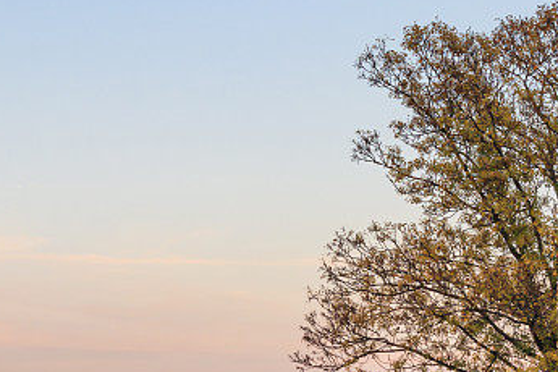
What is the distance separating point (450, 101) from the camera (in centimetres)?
2006

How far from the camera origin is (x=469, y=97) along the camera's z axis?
19872 millimetres

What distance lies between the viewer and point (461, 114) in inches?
783

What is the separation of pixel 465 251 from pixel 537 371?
2.53 meters

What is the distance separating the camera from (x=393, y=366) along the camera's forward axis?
19.6 meters

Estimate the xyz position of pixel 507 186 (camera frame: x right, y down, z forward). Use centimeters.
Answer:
(395, 1, 1968)

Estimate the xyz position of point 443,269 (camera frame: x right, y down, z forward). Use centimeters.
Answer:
(277, 140, 1910)

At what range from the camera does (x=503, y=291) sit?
18.1m

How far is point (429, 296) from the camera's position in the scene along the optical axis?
19.6m

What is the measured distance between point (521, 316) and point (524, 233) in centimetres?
153

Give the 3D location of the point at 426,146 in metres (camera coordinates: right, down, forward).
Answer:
(2.63, -0.71, 20.40)

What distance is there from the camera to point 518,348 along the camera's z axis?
1952cm

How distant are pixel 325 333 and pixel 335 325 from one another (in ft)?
0.77

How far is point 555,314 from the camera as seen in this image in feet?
59.2

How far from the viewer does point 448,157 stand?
66.3ft

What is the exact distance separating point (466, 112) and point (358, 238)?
9.55 ft

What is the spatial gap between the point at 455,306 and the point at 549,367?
2.07 metres

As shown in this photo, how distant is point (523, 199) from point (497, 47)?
2.72 m
